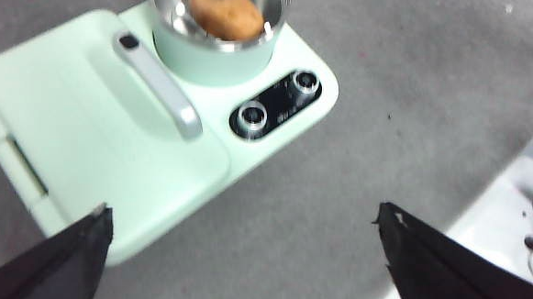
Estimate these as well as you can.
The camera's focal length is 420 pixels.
(1) Reading across the image the way English is read, which one comes earlier, the lid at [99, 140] or the orange-brown potato?
A: the orange-brown potato B: the lid
Solution: B
(2) Should the camera swing left or right to bring the lid toward the centre of the view?
A: right B: left
Solution: B
(3) Sweeping your gaze down the frame from its upper edge, which would you notice first, the lid or the orange-brown potato?
A: the lid B: the orange-brown potato
Solution: B
